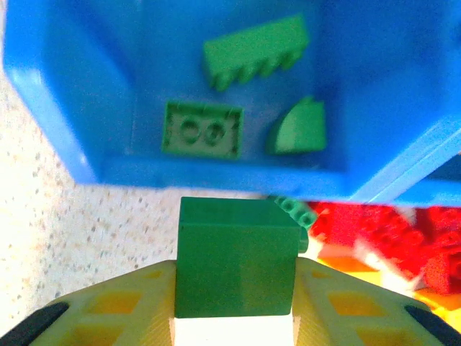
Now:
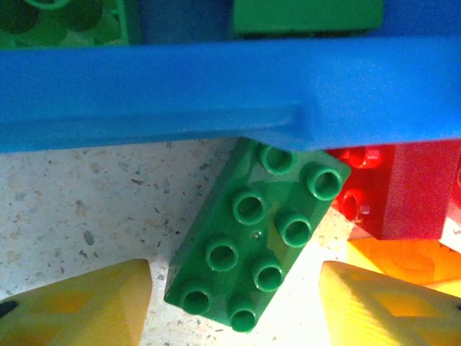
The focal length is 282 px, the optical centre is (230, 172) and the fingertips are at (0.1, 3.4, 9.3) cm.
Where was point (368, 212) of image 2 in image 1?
[326, 237]
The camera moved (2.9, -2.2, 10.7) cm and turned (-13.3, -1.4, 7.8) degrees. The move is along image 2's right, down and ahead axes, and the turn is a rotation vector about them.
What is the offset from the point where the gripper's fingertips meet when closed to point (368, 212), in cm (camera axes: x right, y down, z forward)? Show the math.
In image 1: (326, 237)
Lens distortion: small
Without the rotation = (326, 237) rotated by (13.3, 1.4, -7.8) degrees = (335, 157)
Shift in y = 157 - 212 = -55 px
Pixels from centre = 157 - 172 = -15 px
Depth = (focal length * move down - pixels from centre * move ahead) / shift = (282 * (-2.2) - (-15) * 10.7) / (-55) = (-620.4 - (-160.5)) / (-55) = -459.9 / (-55) = 8.4 cm
Right of the camera = (x - centre x) * depth / focal length = (368 - 230) * 8.4 / 282 = 4.1 cm
Down from the camera = (y - centre y) * depth / focal length = (212 - 172) * 8.4 / 282 = 1.2 cm
From the fingertips = (right, down, depth) - fingertips = (4.1, 1.2, 8.4) - (0.1, 3.4, 9.3) = (4.0, -2.2, -0.9) cm
Between the fingers? no
